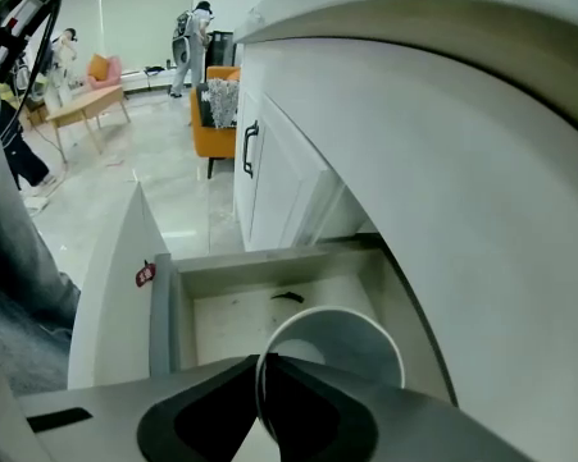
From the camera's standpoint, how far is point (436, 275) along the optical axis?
0.075 metres

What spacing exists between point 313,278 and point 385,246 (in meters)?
0.095

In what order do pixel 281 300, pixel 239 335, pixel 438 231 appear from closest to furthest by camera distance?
pixel 438 231, pixel 239 335, pixel 281 300

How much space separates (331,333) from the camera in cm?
11.4

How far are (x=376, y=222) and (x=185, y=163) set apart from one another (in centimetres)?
148.6

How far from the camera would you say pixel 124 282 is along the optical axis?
78mm

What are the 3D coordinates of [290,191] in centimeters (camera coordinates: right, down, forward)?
(0.2, -5.0, 24.2)

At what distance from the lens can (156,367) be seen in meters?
0.080

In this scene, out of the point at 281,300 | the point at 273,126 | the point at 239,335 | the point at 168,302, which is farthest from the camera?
the point at 273,126

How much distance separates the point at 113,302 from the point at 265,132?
0.338 metres

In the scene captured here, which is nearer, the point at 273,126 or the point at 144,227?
the point at 144,227

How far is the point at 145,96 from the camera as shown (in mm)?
2507

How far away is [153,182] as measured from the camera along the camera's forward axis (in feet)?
3.532

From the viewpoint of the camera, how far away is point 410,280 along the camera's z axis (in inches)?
3.48

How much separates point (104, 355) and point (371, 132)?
0.174 metres

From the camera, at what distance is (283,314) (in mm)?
198

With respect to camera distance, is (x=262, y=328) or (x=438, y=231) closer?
(x=438, y=231)

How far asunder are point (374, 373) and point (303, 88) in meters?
0.252

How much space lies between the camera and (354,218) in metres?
0.208

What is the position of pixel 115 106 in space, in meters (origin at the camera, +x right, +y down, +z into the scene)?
(-2.673, -2.156, 2.159)

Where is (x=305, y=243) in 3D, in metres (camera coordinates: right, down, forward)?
(0.021, 0.016, 0.236)

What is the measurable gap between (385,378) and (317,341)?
0.169 ft
